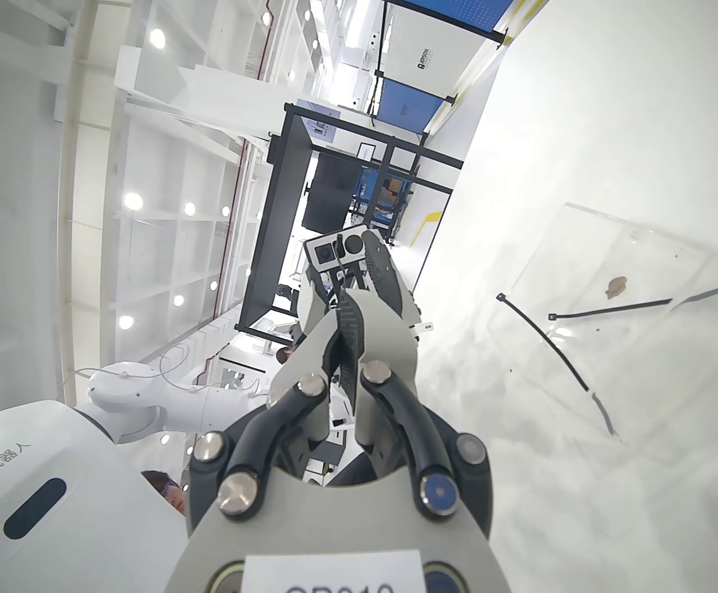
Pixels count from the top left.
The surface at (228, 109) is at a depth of 2.658 metres.
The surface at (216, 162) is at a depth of 3.850 metres.
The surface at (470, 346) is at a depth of 0.292 metres.
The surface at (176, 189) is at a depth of 3.327 metres.
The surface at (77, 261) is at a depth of 2.497 metres.
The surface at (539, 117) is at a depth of 0.289 metres.
